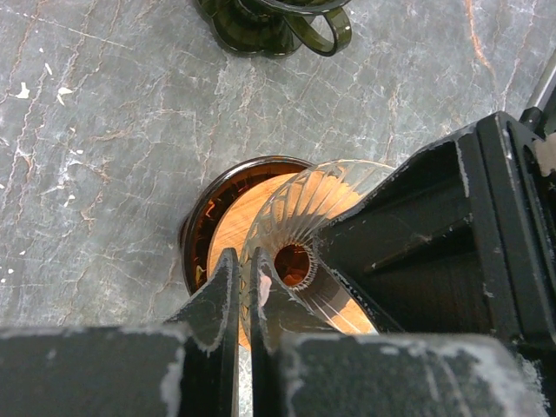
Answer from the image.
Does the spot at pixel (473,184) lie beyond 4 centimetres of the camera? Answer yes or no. Yes.
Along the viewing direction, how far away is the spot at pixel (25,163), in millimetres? 236 millimetres.
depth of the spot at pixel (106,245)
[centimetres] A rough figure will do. 25 centimetres.
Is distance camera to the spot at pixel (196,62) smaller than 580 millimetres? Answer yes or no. Yes.
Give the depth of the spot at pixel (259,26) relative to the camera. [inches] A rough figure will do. 11 inches.
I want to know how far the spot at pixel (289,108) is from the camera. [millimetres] 299 millimetres.
